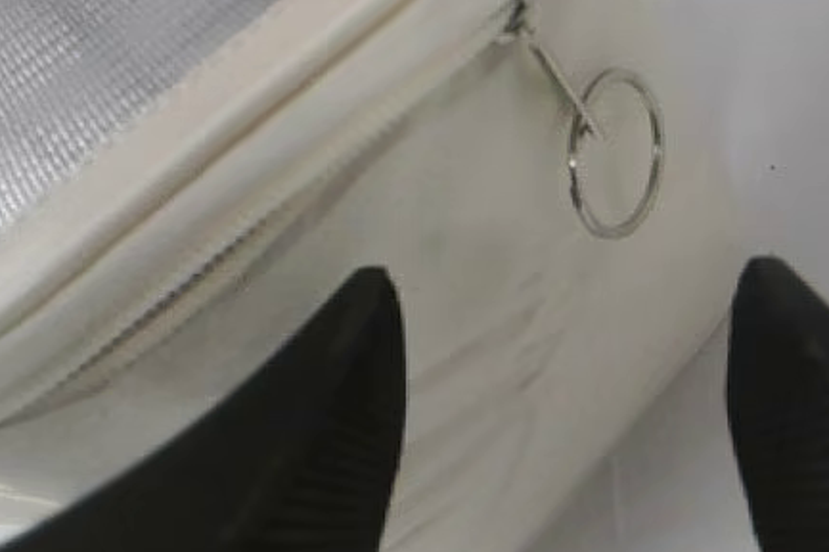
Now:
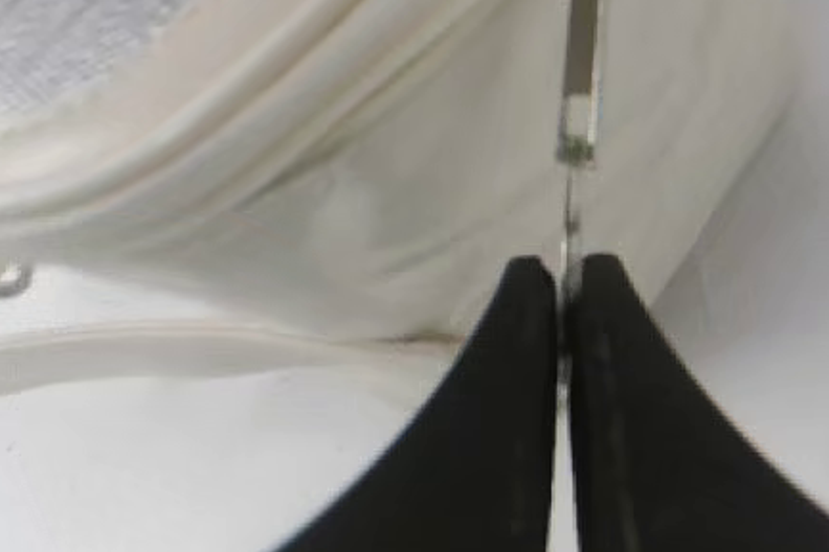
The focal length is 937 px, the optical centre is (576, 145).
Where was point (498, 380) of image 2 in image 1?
on the gripper
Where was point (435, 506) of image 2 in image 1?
on the gripper
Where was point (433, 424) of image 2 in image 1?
on the gripper
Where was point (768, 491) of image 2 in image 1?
on the gripper
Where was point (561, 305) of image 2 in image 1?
on the gripper
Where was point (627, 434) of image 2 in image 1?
on the gripper
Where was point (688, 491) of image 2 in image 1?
on the gripper
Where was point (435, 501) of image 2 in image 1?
on the gripper
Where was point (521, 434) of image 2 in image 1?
on the gripper
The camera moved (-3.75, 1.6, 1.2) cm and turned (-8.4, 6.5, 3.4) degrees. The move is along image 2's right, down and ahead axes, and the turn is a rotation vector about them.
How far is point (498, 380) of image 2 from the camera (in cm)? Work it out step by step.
Same point in image 1: it moves with the camera, so can't triangulate
Depth by eye: about 8.9 cm
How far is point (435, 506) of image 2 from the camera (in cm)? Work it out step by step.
Same point in image 1: it moves with the camera, so can't triangulate
Depth by eye: about 7.0 cm
